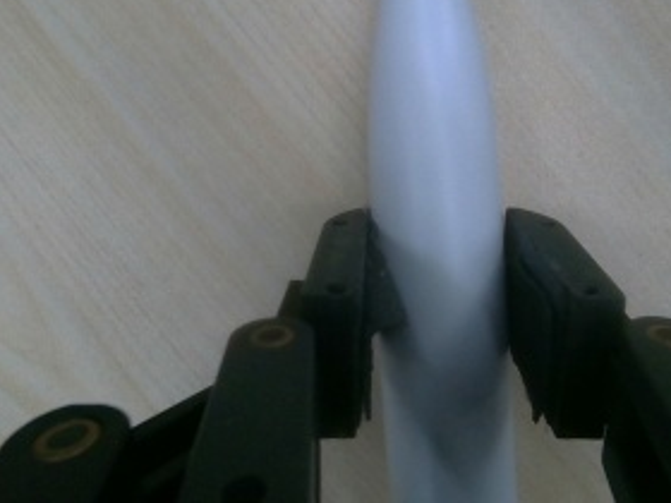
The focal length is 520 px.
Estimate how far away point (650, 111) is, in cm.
11.5
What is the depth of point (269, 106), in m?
0.12
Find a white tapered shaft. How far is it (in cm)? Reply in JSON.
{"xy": [434, 178], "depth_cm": 8.3}
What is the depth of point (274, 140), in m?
0.12
